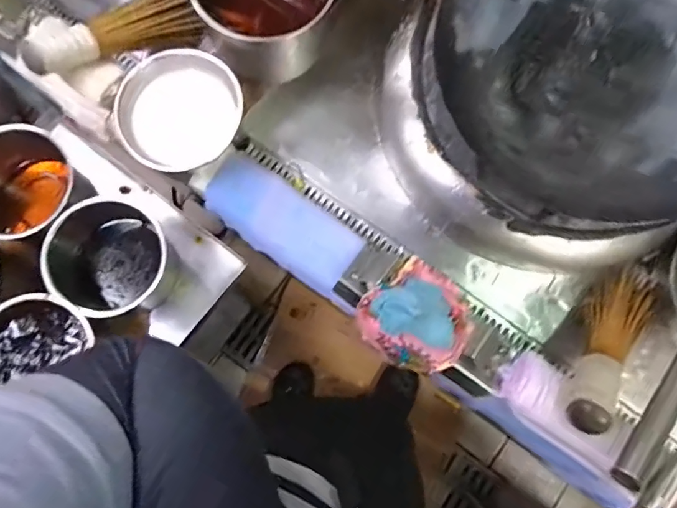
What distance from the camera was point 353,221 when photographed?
75.4 centimetres

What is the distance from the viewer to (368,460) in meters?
1.405

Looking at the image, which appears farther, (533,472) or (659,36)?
(533,472)

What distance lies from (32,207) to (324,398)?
39.90 inches

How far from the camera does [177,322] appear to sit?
67.3cm

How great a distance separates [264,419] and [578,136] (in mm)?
1154

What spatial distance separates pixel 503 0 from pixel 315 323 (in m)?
1.019

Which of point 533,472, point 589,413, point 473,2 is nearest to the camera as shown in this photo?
point 589,413

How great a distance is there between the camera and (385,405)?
1432 mm

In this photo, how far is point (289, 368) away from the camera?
1.456 m

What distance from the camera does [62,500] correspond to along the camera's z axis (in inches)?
8.41

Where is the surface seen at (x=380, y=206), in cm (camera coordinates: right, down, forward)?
(6.7, -7.7, 76.8)

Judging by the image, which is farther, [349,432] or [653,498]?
[349,432]

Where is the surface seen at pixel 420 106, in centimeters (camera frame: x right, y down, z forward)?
(11.7, -21.2, 68.6)

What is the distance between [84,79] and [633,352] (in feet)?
3.032

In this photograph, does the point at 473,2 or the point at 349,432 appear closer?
the point at 473,2

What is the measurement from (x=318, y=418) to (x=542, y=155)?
1.070 m

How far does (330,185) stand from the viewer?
75.9cm

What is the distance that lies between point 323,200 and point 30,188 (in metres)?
0.462

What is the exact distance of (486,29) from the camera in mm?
658

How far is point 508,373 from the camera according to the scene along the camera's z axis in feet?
2.100

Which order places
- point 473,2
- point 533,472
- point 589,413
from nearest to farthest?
point 589,413, point 473,2, point 533,472

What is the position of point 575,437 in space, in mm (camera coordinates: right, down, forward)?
(285, 222, 587)
